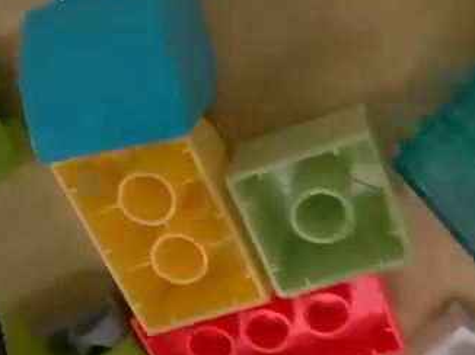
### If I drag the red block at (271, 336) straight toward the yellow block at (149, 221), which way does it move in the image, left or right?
Left.

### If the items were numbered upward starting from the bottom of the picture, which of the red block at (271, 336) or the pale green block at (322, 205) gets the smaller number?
The red block.

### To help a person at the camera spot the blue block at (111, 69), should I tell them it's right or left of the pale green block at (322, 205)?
Left.

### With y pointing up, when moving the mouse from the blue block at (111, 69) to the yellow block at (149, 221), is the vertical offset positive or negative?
Negative.

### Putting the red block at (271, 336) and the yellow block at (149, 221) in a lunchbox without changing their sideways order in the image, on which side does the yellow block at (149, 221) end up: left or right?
Left.

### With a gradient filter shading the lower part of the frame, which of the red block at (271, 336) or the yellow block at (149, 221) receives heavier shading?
The red block.

